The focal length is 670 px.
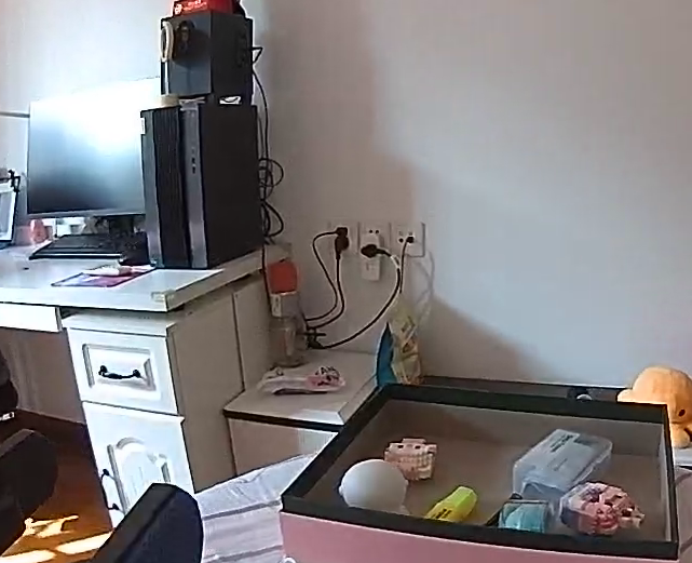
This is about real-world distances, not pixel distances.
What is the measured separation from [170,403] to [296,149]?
0.74 meters

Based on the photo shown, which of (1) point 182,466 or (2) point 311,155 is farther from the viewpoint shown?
(2) point 311,155

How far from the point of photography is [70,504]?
1842 millimetres

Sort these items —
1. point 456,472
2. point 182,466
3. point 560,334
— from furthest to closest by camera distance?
1. point 560,334
2. point 182,466
3. point 456,472

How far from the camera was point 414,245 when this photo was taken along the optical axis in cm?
165.1

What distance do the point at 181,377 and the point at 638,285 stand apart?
1.05m

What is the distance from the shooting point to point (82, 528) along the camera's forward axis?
5.610 ft

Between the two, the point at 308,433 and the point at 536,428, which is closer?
the point at 536,428

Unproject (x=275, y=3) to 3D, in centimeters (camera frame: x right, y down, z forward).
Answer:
(-21.0, -73.4, 166.9)

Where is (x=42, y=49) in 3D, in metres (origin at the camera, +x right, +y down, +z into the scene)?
(-1.057, -0.772, 1.999)

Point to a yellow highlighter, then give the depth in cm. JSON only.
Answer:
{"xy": [450, 501], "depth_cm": 51.1}

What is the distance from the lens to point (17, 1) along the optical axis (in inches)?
79.53

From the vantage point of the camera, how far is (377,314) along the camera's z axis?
1697mm

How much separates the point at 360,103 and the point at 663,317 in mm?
915

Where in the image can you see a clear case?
(560, 458)

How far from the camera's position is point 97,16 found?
189.1 centimetres

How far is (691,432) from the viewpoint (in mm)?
1206

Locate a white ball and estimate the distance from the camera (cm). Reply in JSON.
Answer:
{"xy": [371, 485], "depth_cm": 46.7}

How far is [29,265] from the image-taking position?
1751 millimetres

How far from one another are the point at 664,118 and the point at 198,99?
1068 millimetres
